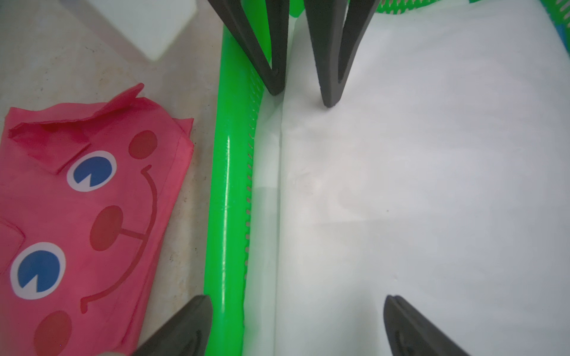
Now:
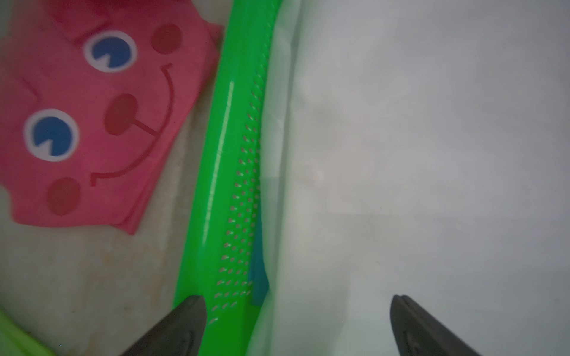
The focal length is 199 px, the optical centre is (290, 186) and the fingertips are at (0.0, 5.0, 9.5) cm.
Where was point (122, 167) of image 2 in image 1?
[112, 281]
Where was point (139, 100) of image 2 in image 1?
[123, 208]
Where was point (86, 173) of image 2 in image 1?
[76, 300]
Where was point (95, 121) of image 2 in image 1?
[81, 242]
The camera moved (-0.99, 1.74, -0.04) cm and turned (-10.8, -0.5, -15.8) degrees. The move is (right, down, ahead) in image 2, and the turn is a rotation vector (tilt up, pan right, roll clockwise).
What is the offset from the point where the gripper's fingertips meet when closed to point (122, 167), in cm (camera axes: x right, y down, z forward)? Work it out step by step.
In image 1: (112, 281)
Lens distortion: small, but non-square pixels can throw off triangulation
Depth by eye ≈ 19.1 cm
Right of the camera = (x − centre x) × depth ÷ focal length = (122 − 290) × 19.1 ÷ 199 = -16.1 cm
Down from the camera = (y − centre y) × depth ÷ focal length = (167 − 186) × 19.1 ÷ 199 = -1.8 cm
Offset = (right, down, depth) − fingertips = (-16.1, -1.8, 19.1) − (0.0, 5.0, 9.5) = (-16.1, -6.8, 9.6) cm
If I closed now, would that point be between the fingertips? no
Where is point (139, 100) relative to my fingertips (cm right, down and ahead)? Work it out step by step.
In image 1: (123, 208)
Lens distortion: small, but non-square pixels can throw off triangulation
Depth by eye ≈ 19.7 cm
Right of the camera ≈ -15.0 cm
Down from the camera ≈ -8.0 cm
Offset = (right, down, depth) − fingertips = (-15.0, -8.0, 19.7) − (0.0, 5.0, 9.5) = (-15.0, -13.0, 10.2) cm
If I closed now, would that point be between the fingertips? no
